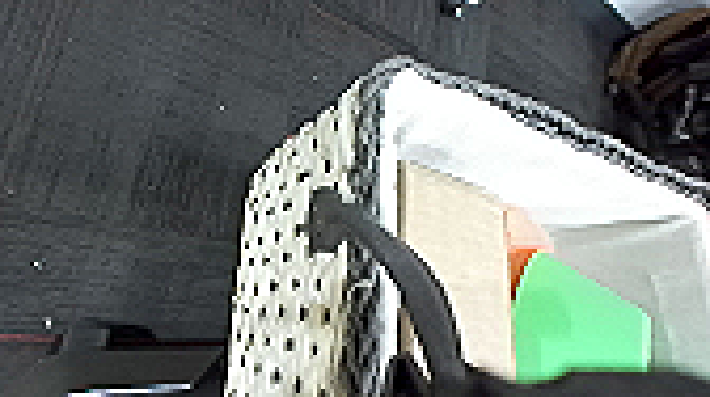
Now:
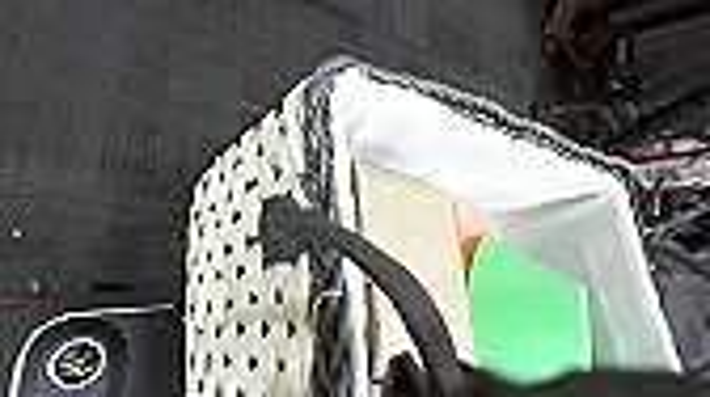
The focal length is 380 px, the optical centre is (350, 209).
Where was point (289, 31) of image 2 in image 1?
[344, 59]
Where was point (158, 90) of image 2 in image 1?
[202, 115]
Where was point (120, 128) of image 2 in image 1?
[158, 155]
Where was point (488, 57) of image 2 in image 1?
[547, 96]
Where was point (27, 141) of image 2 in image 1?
[60, 164]
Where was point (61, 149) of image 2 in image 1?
[94, 175]
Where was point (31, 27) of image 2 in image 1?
[79, 42]
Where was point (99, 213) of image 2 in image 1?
[125, 246]
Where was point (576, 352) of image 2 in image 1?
out of view
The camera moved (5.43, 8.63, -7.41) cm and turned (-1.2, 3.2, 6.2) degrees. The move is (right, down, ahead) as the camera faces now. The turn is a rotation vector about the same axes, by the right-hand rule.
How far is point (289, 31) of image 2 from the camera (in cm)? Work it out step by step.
Same point in image 1: (344, 59)
Lens distortion: small
Corrected for the turn = (344, 59) rotated by (1.2, -3.2, -6.2) degrees = (306, 52)
Parallax in y = 52 − 31 = 21 px
Pixels from centre = 52 − 209 = -157 px
Depth = (focal length × move down − pixels from centre × move ahead) ÷ parallax = (380 × 8.63 − (-157) × (-7.41)) ÷ 21 = (3279.4 − 1163.37) ÷ 21 = 2116.03 ÷ 21 = 100.8 cm
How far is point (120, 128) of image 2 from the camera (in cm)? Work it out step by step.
Same point in image 1: (158, 155)
Lens distortion: small
Corrected for the turn = (158, 155) rotated by (1.2, -3.2, -6.2) degrees = (125, 168)
Parallax in y = 168 − 128 = 40 px
Pixels from centre = 168 − 209 = -41 px
Depth = (focal length × move down − pixels from centre × move ahead) ÷ parallax = (380 × 8.63 − (-41) × (-7.41)) ÷ 40 = (3279.4 − 303.81) ÷ 40 = 2975.59 ÷ 40 = 74.4 cm
